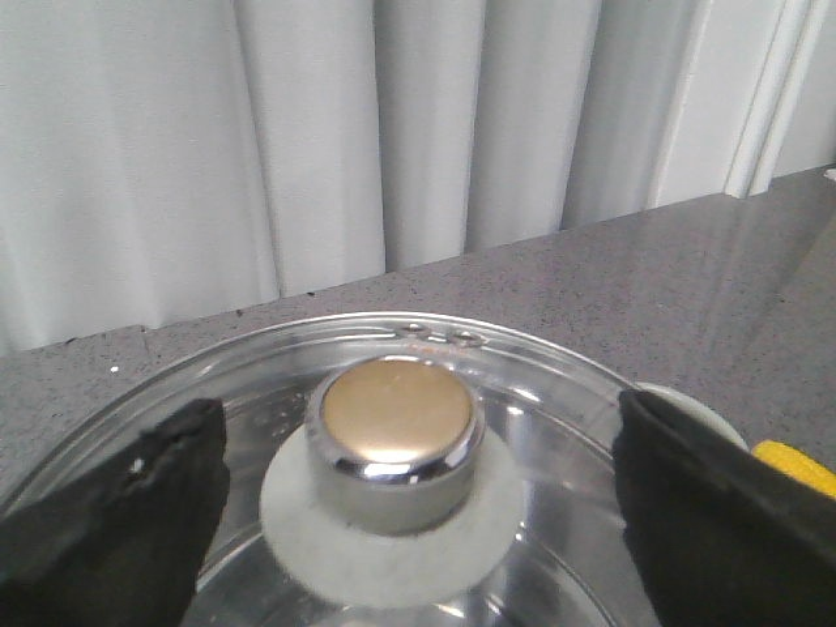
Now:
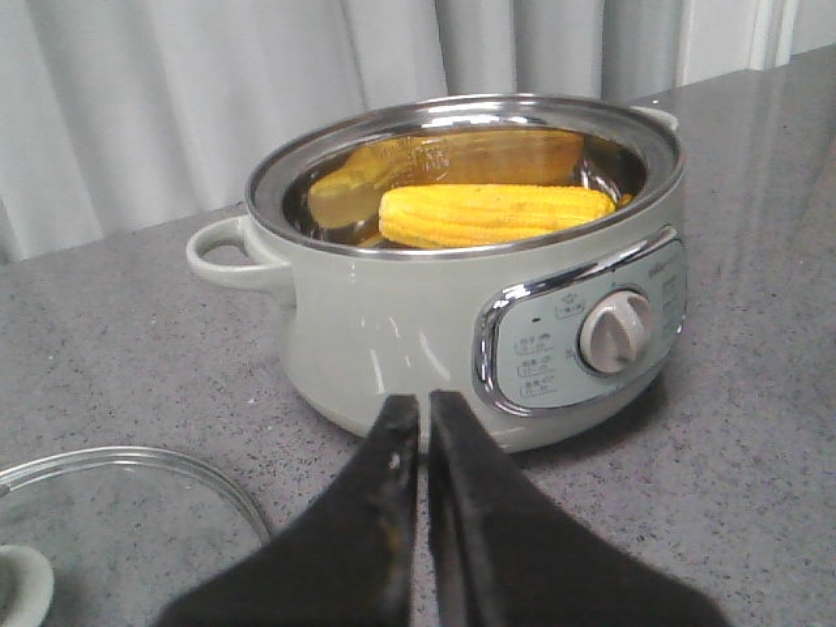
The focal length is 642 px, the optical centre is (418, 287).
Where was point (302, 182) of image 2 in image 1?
hidden
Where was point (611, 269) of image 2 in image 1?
out of view
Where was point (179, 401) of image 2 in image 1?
out of view
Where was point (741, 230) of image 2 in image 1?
hidden
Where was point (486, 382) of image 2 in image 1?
out of view
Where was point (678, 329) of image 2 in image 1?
out of view
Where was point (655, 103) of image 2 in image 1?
[623, 228]
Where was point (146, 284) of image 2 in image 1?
out of view
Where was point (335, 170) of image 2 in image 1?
hidden
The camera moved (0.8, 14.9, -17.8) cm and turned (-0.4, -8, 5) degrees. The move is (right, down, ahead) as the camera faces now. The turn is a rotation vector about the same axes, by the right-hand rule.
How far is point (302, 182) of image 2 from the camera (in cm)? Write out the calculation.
Same point in image 1: hidden, so can't triangulate
Estimated depth ≈ 40.1 cm
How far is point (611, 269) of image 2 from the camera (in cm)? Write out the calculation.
Same point in image 1: out of view, so can't triangulate
Estimated depth ≈ 27.8 cm
